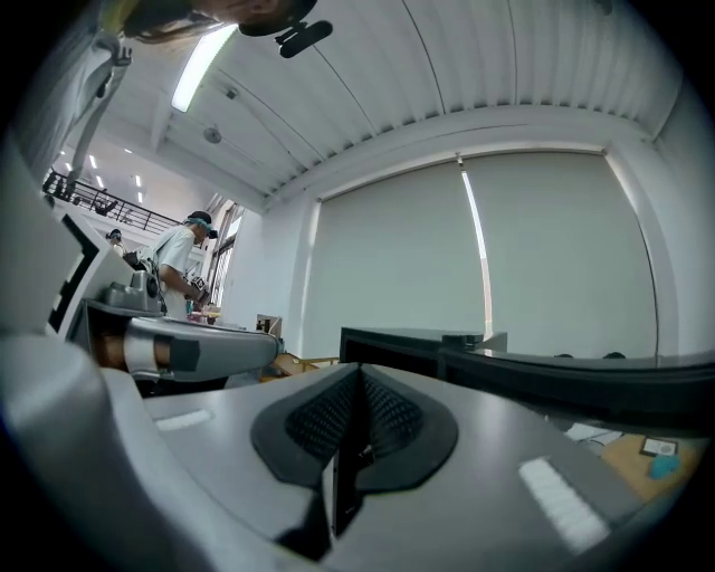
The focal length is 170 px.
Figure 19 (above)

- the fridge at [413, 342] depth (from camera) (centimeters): 30
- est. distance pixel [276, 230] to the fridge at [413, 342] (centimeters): 237
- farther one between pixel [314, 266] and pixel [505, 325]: pixel [314, 266]
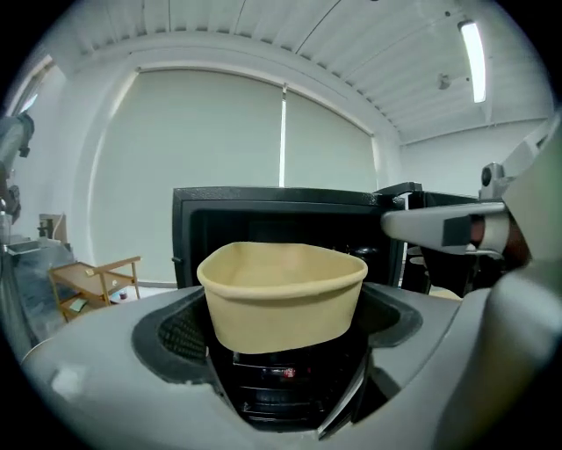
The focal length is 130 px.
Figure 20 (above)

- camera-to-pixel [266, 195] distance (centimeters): 17
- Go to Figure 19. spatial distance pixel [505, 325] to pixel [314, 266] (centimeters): 184
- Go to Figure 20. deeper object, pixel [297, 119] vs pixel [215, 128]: pixel [297, 119]
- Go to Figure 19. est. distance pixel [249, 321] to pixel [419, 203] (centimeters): 251
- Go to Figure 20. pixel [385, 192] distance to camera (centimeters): 18
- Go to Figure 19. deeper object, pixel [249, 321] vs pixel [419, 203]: pixel [249, 321]
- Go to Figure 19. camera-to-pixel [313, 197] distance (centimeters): 200
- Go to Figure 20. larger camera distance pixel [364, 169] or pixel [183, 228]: pixel [364, 169]
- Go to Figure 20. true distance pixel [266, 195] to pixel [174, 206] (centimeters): 14
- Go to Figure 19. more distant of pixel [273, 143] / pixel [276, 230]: pixel [276, 230]
